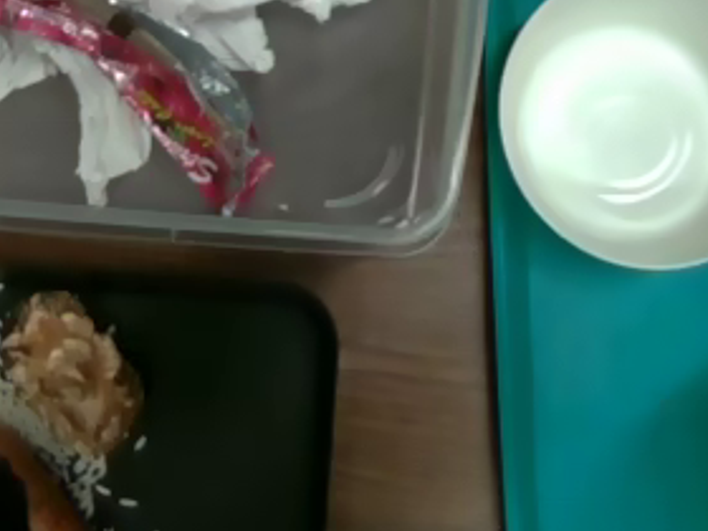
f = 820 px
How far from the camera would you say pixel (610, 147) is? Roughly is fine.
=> 0.35 metres
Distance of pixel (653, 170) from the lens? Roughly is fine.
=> 0.34 metres
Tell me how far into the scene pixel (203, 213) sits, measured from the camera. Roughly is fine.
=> 0.35 metres
